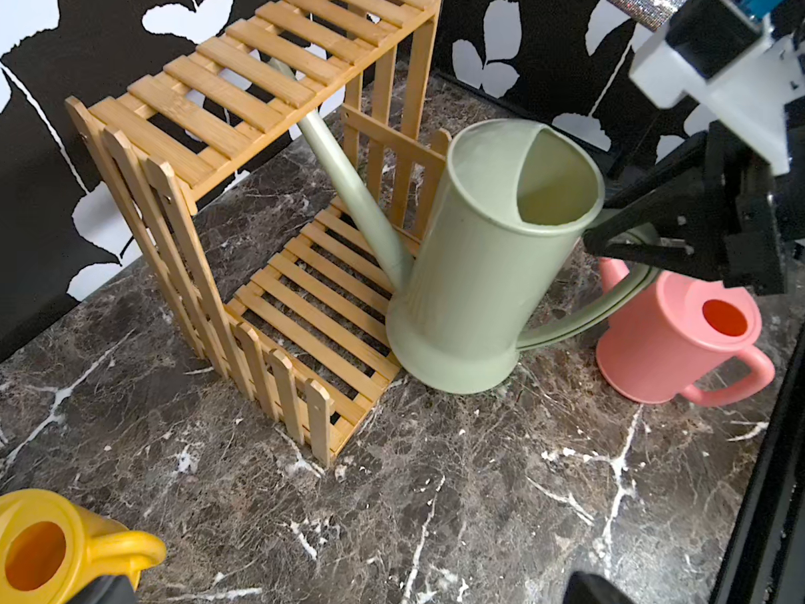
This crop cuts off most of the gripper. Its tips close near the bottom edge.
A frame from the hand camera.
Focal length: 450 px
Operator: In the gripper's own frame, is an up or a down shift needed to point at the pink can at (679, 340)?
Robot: down
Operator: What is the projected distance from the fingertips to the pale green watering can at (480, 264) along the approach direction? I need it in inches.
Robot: 10.1
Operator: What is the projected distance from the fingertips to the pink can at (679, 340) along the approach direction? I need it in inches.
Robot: 12.2
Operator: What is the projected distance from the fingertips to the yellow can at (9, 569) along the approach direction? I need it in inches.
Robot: 5.8
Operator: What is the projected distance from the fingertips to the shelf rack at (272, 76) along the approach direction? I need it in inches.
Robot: 11.7
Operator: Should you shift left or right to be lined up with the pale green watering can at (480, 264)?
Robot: right
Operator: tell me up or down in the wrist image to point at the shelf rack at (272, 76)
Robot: up
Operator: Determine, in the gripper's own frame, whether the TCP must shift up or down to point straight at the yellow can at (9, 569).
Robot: down
